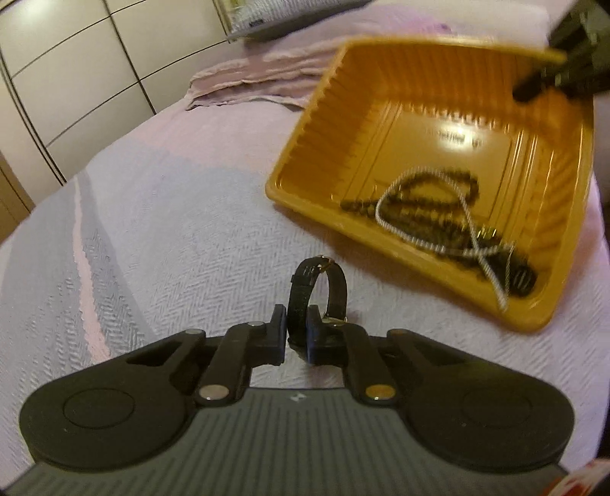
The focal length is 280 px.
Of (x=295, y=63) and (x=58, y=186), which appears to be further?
(x=58, y=186)

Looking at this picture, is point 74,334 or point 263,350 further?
point 74,334

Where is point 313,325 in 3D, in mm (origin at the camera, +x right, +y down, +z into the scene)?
(6, 32, 109)

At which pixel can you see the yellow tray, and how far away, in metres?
[305,133], 0.281 metres

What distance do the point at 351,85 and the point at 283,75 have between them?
1.180 ft

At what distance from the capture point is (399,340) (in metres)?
0.08

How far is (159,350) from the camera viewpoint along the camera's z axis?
0.252ft

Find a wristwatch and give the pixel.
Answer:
(318, 293)

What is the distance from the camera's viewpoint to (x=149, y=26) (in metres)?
1.35

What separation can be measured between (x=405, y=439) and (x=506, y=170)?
24.2 centimetres

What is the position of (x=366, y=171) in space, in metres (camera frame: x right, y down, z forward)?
(0.072, -0.076, 0.284)

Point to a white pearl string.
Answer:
(457,225)

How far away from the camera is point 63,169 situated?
1.40 m

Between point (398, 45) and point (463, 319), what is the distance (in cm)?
25.5

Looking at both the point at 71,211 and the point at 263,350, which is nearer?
the point at 263,350

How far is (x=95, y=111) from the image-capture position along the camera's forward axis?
1.41 metres

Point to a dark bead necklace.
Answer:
(426, 206)

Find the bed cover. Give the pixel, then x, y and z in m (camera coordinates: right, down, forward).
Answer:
(152,237), at (-0.195, -0.010, 0.345)

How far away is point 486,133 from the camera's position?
20.8 cm

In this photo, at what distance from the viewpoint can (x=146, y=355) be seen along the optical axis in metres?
0.07

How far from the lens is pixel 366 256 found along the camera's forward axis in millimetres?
228

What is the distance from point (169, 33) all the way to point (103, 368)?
7.621 feet
